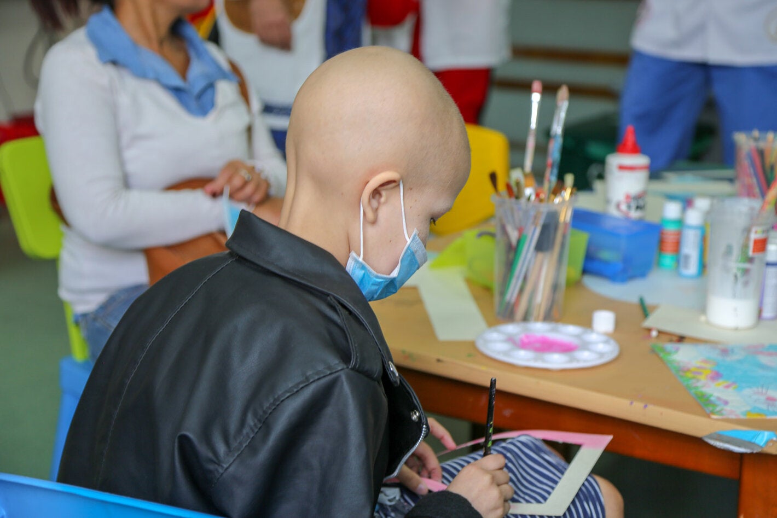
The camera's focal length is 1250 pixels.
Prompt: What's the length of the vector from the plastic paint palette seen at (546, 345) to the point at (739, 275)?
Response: Around 0.26 metres

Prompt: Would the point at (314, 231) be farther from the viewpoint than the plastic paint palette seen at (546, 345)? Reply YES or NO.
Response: NO

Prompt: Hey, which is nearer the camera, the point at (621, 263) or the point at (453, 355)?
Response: The point at (453, 355)

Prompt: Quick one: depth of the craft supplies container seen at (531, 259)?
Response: Around 1.50 metres

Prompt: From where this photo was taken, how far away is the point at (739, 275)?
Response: Around 1.49 metres

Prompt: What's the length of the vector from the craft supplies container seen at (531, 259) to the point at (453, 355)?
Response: Around 0.17 metres

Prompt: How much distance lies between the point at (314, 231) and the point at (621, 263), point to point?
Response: Around 0.58 metres

